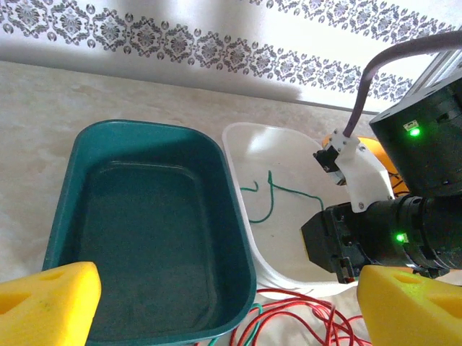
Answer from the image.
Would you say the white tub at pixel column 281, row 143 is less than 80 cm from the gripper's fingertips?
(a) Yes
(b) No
a
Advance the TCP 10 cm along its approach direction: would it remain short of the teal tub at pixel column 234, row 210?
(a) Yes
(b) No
a
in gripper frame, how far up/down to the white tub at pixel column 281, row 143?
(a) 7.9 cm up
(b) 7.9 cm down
b
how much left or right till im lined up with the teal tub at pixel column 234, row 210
0.7 cm to the right.
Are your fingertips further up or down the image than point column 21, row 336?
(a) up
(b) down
a
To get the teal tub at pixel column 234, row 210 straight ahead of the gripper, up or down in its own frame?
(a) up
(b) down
b
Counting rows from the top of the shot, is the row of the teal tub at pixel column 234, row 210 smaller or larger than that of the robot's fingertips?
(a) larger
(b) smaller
b
